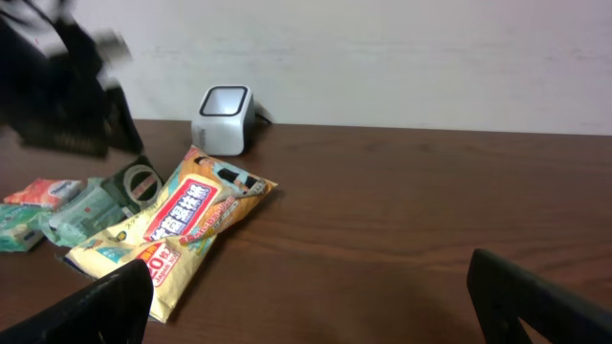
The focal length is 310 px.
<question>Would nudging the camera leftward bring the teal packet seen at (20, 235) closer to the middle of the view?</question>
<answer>yes</answer>
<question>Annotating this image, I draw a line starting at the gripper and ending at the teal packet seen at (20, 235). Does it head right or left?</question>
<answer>left</answer>
